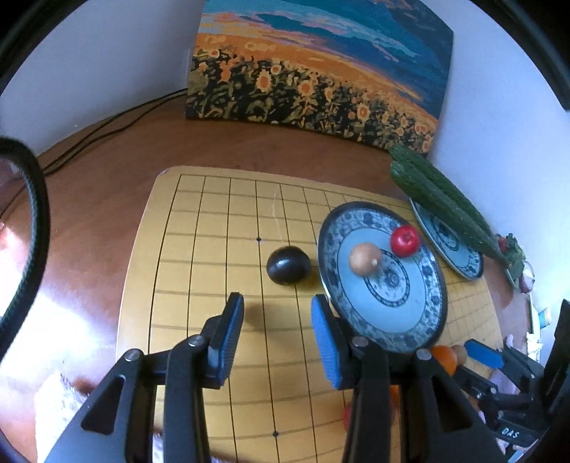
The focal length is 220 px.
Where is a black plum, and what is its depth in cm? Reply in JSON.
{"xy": [289, 265], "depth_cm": 13.6}
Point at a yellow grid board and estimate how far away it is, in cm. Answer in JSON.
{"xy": [214, 249], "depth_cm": 14.8}
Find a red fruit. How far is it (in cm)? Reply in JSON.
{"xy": [405, 240], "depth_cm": 17.1}
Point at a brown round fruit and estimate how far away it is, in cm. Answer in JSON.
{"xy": [365, 258], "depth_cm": 15.0}
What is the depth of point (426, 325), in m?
0.147
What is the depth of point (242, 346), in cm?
11.7
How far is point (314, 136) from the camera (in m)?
0.299
